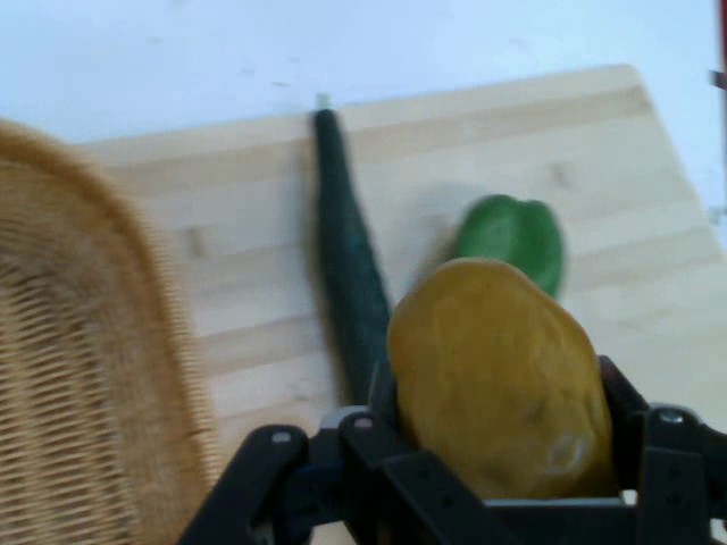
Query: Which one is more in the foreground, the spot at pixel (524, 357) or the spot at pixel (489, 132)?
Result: Closer: the spot at pixel (524, 357)
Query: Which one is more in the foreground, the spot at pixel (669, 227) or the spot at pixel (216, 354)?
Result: Closer: the spot at pixel (216, 354)
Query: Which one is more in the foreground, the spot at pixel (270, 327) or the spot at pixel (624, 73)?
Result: Closer: the spot at pixel (270, 327)
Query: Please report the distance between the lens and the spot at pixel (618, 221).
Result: The depth is 18.1 inches.
